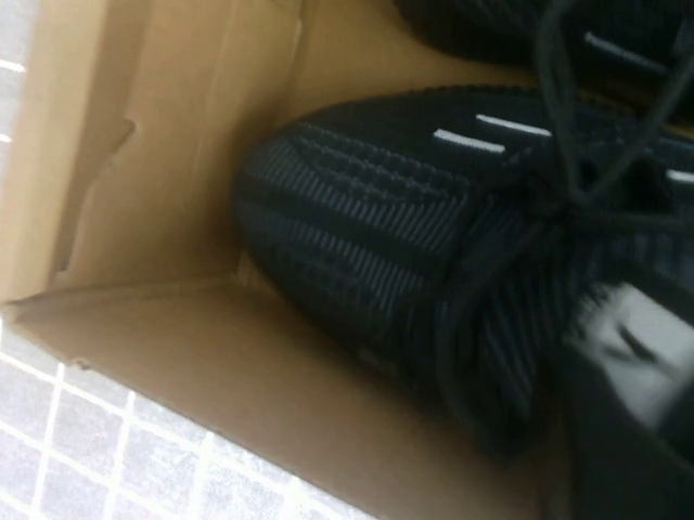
Input: Depth reading at the shoe located at (412,238) in m? Return JSON.
Output: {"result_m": 0.176}
Input: Camera distance of pixel (204,343) in m? Return JSON.
Output: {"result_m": 0.210}
Input: How far into the scene is pixel (179,463), counting from the camera in m? Return JSON.
Output: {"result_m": 0.322}
Input: Could you work out the distance between the shoe located at (412,238) and pixel (184,40) in m? Return JSON.
Output: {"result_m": 0.108}
Input: Who is nearer to the camera, pixel (394,254) or pixel (203,62)? Return JSON.
Output: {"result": "pixel (394,254)"}
